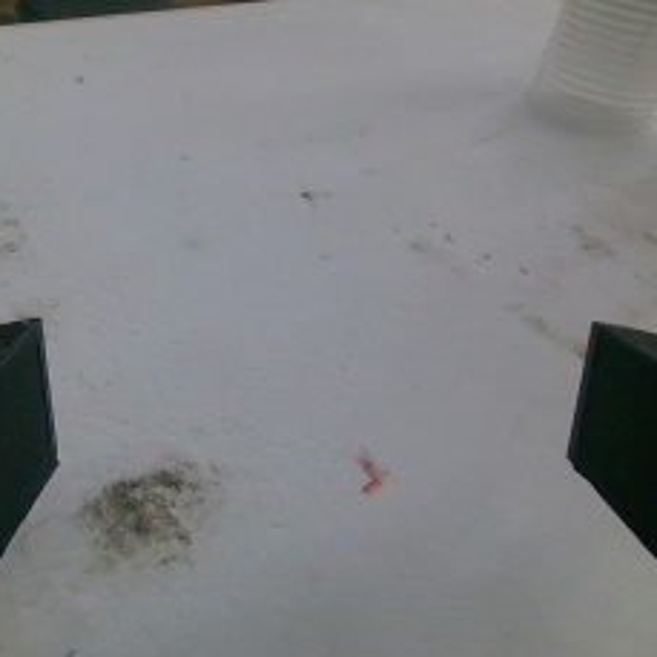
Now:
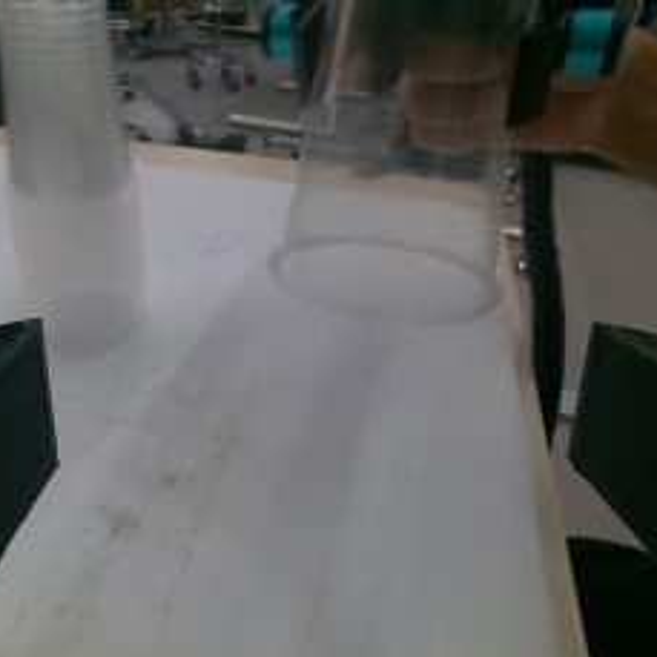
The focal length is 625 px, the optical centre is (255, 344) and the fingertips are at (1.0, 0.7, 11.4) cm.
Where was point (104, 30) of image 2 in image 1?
out of view
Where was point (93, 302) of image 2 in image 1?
[597, 107]
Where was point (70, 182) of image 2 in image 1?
out of view
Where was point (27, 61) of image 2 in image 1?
out of view
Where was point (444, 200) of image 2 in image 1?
out of view
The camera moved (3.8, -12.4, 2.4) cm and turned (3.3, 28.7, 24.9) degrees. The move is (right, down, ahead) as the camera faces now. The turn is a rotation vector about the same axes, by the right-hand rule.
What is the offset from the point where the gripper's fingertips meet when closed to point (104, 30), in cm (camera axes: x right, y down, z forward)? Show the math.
In image 1: out of view, so can't triangulate
Depth ~ 30.6 cm
Right of the camera ~ -7.5 cm
Down from the camera ~ -15.5 cm
From the fingertips = (right, down, depth) - fingertips = (-7.5, -15.5, 30.6) - (1.0, 0.7, 11.4) = (-8.5, -16.2, 19.2) cm
Between the fingers? no
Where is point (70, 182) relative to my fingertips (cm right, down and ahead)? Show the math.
In image 1: out of view, so can't triangulate
Depth ~ 31.8 cm
Right of the camera = (x - centre x) * depth / focal length = (70 - 255) * 31.8 / 625 = -9.4 cm
Down from the camera = (y - centre y) * depth / focal length = (182 - 344) * 31.8 / 625 = -8.2 cm
From the fingertips = (right, down, depth) - fingertips = (-9.4, -8.2, 31.8) - (1.0, 0.7, 11.4) = (-10.4, -8.9, 20.4) cm
Between the fingers? no
